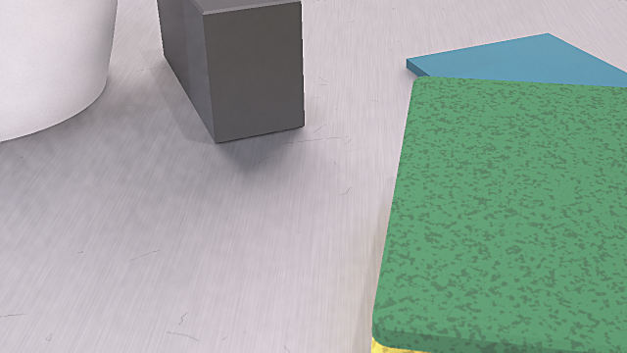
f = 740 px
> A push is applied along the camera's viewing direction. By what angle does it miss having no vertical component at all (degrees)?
31
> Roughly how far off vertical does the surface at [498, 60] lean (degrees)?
90
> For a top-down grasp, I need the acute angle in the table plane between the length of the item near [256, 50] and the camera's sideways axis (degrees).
69
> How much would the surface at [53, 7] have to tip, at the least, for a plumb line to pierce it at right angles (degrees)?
78
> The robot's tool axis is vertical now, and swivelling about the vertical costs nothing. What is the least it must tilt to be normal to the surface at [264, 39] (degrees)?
90
